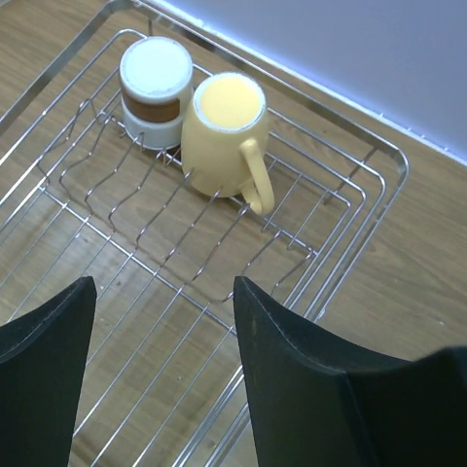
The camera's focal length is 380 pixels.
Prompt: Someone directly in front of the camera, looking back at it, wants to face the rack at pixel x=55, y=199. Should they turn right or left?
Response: Right.

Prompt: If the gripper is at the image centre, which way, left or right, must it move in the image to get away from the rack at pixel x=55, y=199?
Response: Right.

